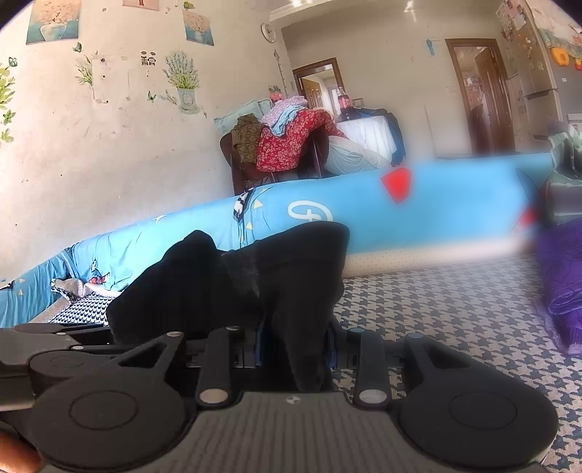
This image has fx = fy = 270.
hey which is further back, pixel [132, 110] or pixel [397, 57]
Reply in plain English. Probably pixel [397, 57].
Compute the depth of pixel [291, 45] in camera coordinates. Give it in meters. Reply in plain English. Approximately 3.39 metres.
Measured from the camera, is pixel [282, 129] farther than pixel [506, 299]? Yes
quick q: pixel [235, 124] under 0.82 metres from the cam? No
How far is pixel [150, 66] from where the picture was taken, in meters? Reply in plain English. Roughly 1.13 metres.
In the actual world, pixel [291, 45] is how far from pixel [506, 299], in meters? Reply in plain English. About 4.58 metres, straight-line.
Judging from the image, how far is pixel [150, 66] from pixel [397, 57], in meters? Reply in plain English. Estimated: 3.53 metres.
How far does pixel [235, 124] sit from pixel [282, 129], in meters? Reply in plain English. That's roughly 0.32 metres.
